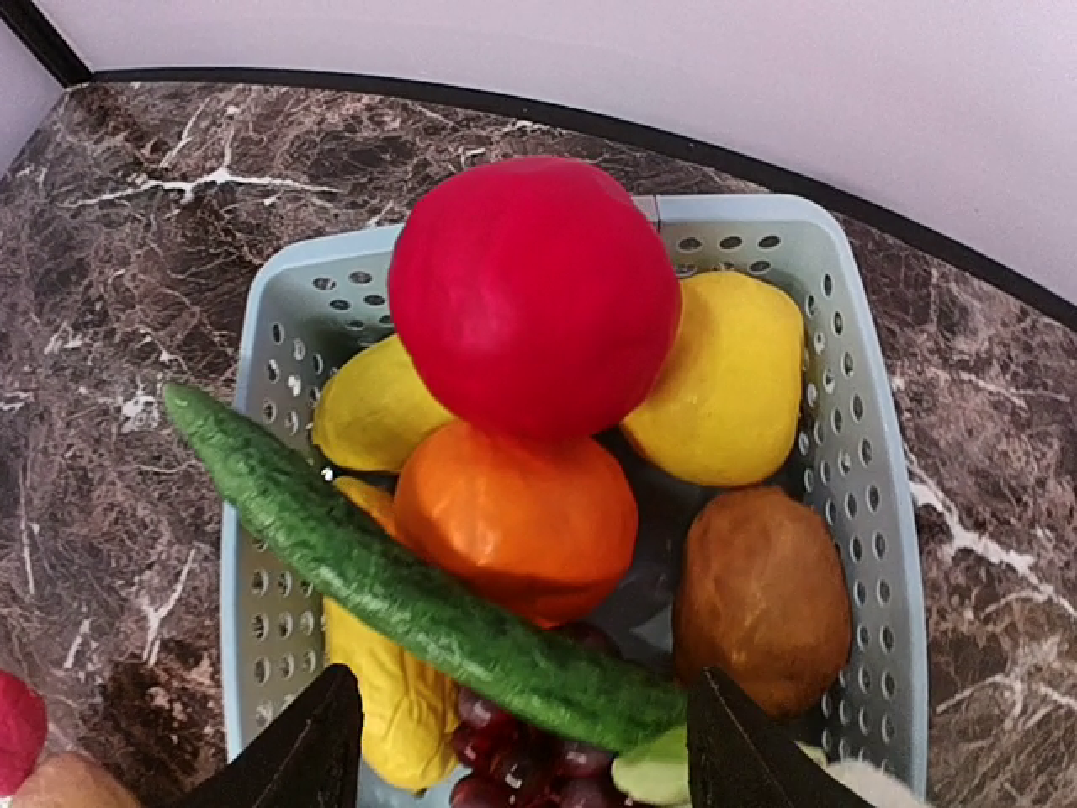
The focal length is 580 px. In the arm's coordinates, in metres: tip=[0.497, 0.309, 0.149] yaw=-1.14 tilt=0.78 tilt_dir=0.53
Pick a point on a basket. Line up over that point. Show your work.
Basket: pixel (315, 303)
Where the gripper would land: (544, 665)
Error right in the picture: about -0.088 m
Error up in the picture: about 0.125 m
Picture right, in the arm's axes = (cos(yaw), sin(yaw)) = (cos(-1.14), sin(-1.14)) = (0.418, -0.909)
Picture up, in the arm's axes = (-sin(yaw), cos(yaw)) = (0.909, 0.418)
Move = error right * picture right + error up * picture up = -0.088 * (0.418, -0.909) + 0.125 * (0.909, 0.418) = (0.077, 0.132) m
New position = tip + move = (0.497, 0.309) + (0.077, 0.132) = (0.574, 0.441) m
Distance to move = sqrt(0.077^2 + 0.132^2) = 0.153 m
Lined up to begin with (within 0.02 m)? 0.153 >= 0.02, so no
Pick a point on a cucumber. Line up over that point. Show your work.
Cucumber: pixel (589, 697)
Where the gripper would land: (544, 665)
Error right in the picture: about 0.012 m
Error up in the picture: about -0.009 m
Picture right, in the arm's axes = (cos(yaw), sin(yaw)) = (cos(-1.14), sin(-1.14)) = (0.418, -0.909)
Picture up, in the arm's axes = (-sin(yaw), cos(yaw)) = (0.909, 0.418)
Move = error right * picture right + error up * picture up = 0.012 * (0.418, -0.909) + (-0.009) * (0.909, 0.418) = (-0.003, -0.015) m
New position = tip + move = (0.497, 0.309) + (-0.003, -0.015) = (0.494, 0.294) m
Distance to move = sqrt((-0.003)^2 + (-0.015)^2) = 0.015 m
Lined up to begin with (within 0.02 m)? 0.015 < 0.02, so yes
